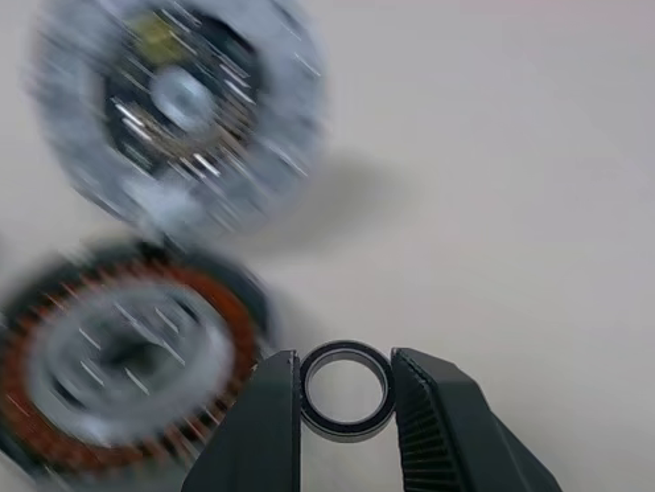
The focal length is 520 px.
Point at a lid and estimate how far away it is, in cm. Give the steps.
Position in the image: (180, 94)
Edges: (40, 115), (321, 115)
Size in the image = 321 − 40 = 281 px
True size ≈ 9.2 cm
Depth = focal length × true size ÷ size in the image = 520 × 9.2 ÷ 281 = 17.0 cm
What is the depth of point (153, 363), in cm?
15.7
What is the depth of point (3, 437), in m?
0.139
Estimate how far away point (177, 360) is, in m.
0.157
